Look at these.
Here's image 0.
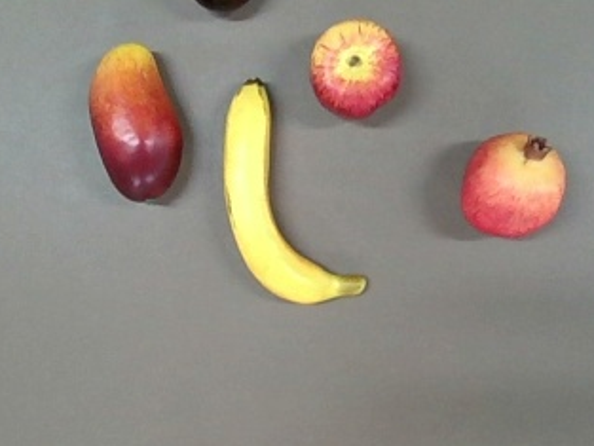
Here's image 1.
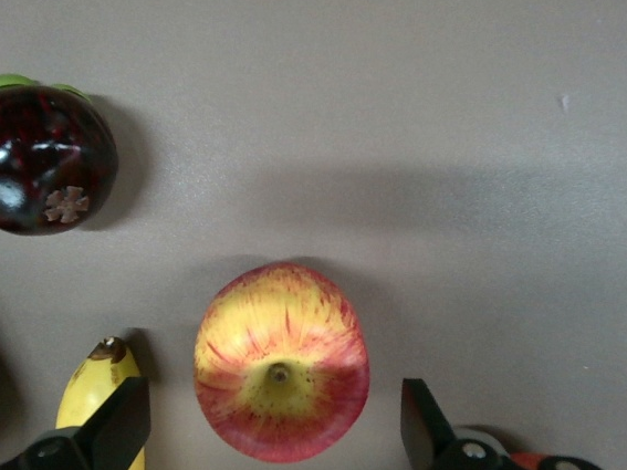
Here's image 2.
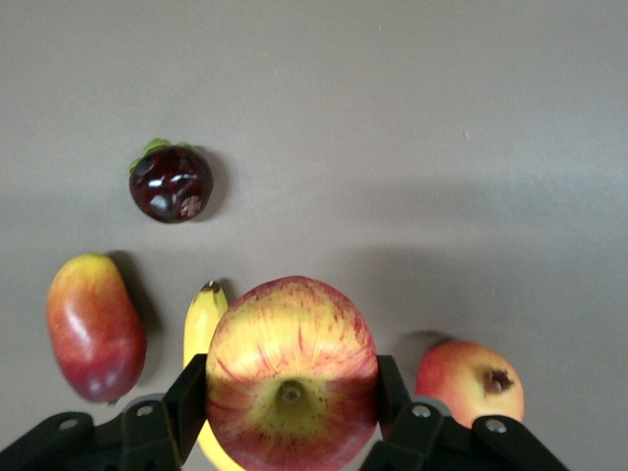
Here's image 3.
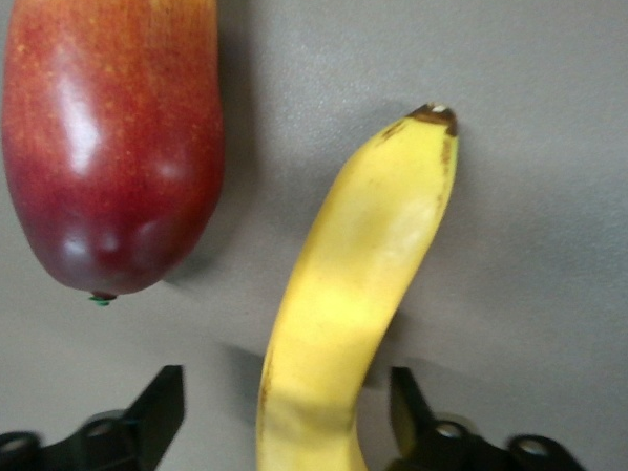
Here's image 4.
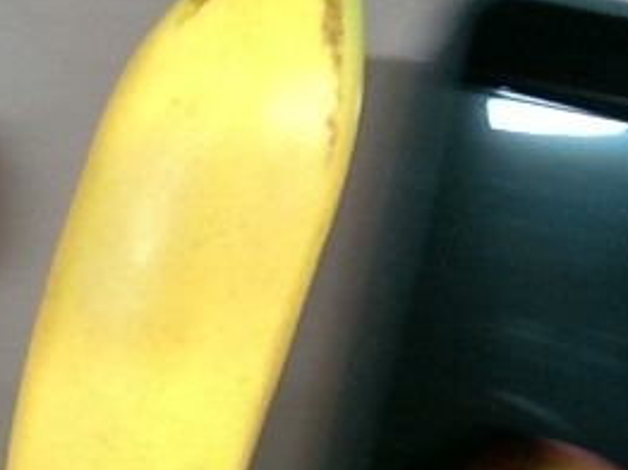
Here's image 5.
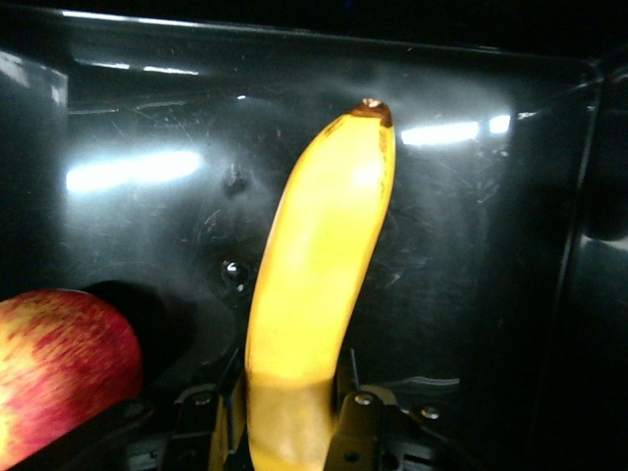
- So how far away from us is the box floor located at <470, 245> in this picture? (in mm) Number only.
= 170
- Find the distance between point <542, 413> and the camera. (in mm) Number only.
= 176
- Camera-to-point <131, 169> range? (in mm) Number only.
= 174
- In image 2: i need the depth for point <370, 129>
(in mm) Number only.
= 309
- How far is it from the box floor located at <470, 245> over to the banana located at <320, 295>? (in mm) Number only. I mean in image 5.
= 84
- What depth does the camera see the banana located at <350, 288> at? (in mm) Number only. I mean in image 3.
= 119
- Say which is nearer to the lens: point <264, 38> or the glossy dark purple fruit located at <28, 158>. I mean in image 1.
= glossy dark purple fruit located at <28, 158>
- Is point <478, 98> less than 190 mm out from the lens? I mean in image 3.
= Yep.
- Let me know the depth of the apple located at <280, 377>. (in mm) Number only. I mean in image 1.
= 154
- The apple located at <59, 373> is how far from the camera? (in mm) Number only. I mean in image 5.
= 126
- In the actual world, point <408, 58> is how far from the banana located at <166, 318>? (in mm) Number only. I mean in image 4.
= 241
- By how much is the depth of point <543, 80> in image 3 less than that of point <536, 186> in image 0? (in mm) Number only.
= 408
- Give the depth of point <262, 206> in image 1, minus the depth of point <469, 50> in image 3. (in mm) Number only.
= 72
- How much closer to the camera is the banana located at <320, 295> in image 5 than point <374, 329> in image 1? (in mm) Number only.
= 90
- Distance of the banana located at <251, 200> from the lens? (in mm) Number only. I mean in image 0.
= 587
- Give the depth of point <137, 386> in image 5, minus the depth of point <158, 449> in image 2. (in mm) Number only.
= 70
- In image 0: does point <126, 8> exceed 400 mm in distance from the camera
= Yep.
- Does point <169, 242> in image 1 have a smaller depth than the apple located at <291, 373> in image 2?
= Nope.
